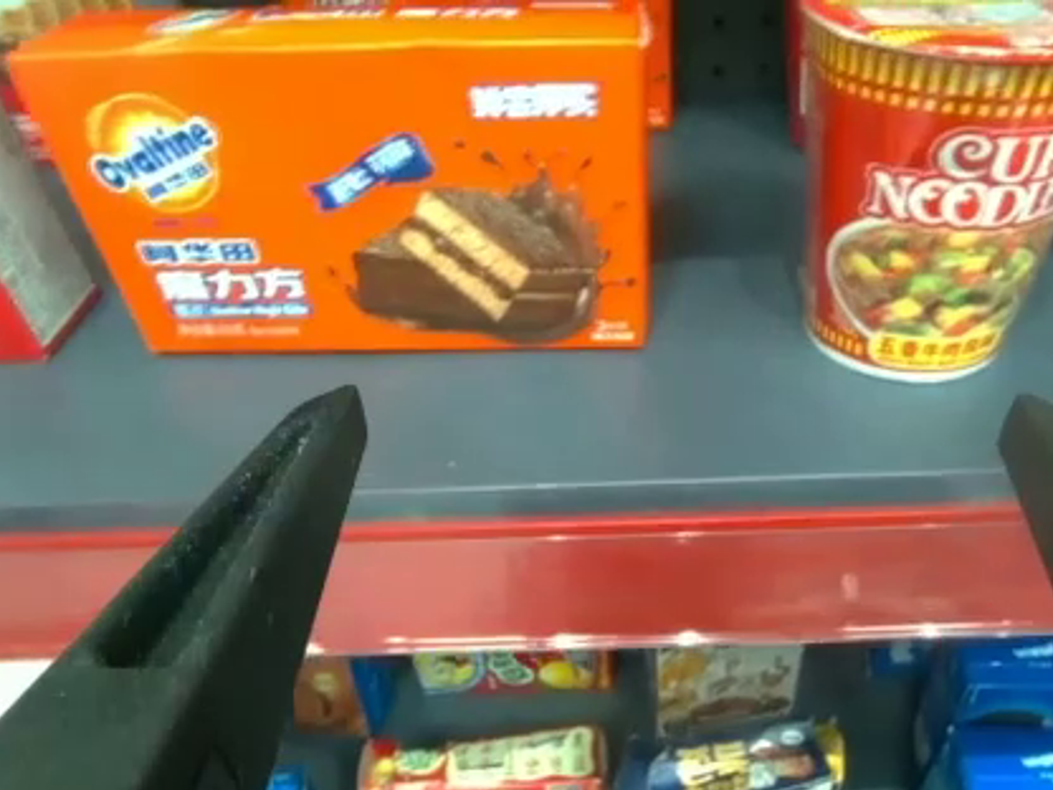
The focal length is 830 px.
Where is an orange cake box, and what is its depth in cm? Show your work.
Position in the image: (355, 165)
Opposite edges: (66, 180), (643, 171)
Size in pixels = √((643 - 66)² + (180 - 171)²) = 577 px
Physical size ≈ 16.2 cm
Depth = focal length × physical size / size in pixels = 830 × 16.2 / 577 = 23.3 cm
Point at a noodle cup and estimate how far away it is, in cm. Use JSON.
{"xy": [968, 89], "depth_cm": 18.6}
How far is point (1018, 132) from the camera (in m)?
0.191
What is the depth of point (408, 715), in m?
0.587
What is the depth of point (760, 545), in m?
0.223
